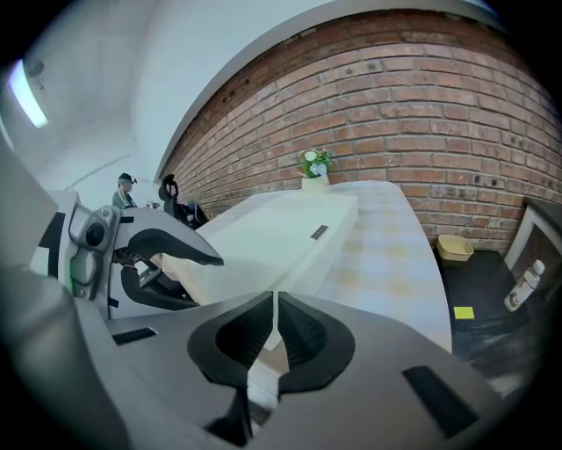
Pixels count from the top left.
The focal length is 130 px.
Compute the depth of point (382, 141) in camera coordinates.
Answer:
361mm
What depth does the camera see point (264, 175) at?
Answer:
727mm
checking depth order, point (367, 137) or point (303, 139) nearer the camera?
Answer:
point (367, 137)
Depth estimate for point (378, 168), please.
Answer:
419mm
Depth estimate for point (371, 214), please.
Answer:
293mm
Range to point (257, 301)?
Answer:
91mm
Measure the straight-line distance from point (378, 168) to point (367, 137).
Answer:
123mm
